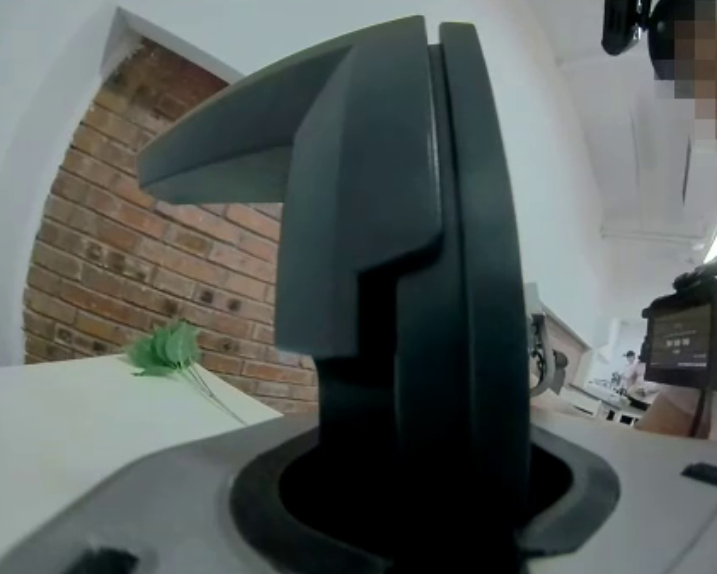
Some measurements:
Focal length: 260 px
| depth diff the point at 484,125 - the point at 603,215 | -2237 mm |
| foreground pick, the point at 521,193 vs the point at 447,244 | the point at 447,244 |
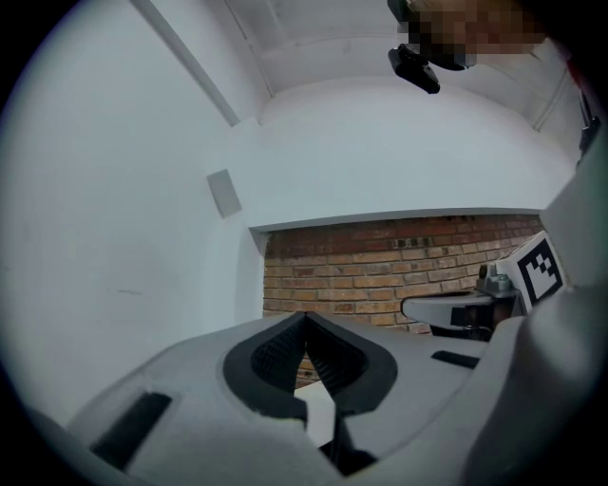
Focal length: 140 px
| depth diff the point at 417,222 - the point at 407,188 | 85 mm |
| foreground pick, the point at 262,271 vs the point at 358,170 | the point at 358,170 |
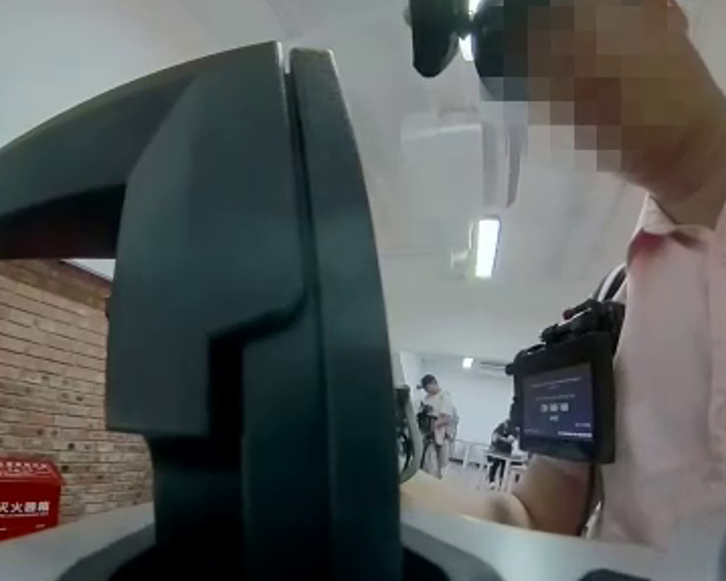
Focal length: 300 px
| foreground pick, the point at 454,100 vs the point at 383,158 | the point at 454,100 |
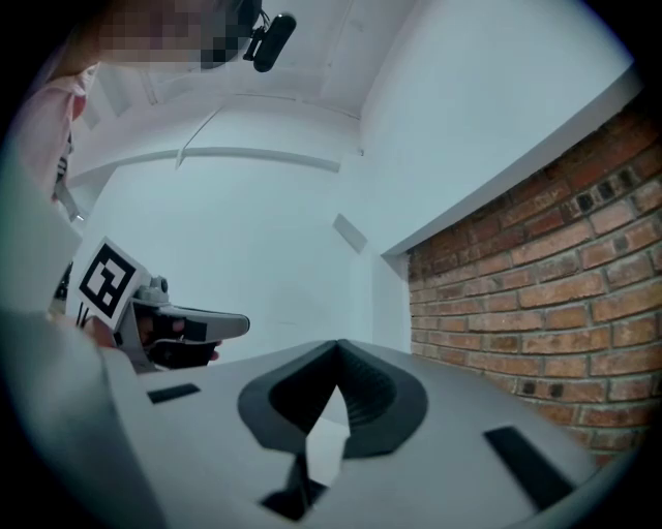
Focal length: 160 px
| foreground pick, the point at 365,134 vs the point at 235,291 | the point at 235,291 |
